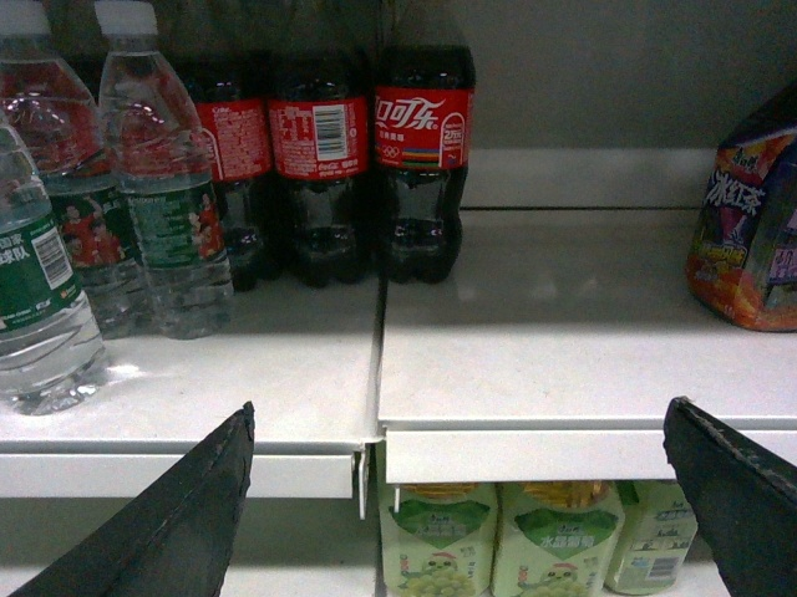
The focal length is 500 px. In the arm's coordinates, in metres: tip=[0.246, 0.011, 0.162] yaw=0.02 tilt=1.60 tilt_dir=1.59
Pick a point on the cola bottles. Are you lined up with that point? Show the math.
Cola bottles: pixel (424, 163)
Where the gripper would land, going straight down: below the picture
Offset right in the picture ~ -0.002 m
Offset up in the picture ~ 0.315 m
Picture right, in the arm's axes = (cos(yaw), sin(yaw)) = (cos(0.02), sin(0.02)) = (1.000, 0.020)
Picture up, in the arm's axes = (-sin(yaw), cos(yaw)) = (-0.020, 1.000)
Move = offset right * picture right + offset up * picture up = -0.002 * (1.000, 0.020) + 0.315 * (-0.020, 1.000) = (-0.008, 0.315) m
New position = tip + move = (0.246, 0.011) + (-0.008, 0.315) = (0.238, 0.326) m
Distance to move = sqrt((-0.008)**2 + 0.315**2) = 0.315 m
Lined up (within 0.02 m)? 0.315 >= 0.02, so no
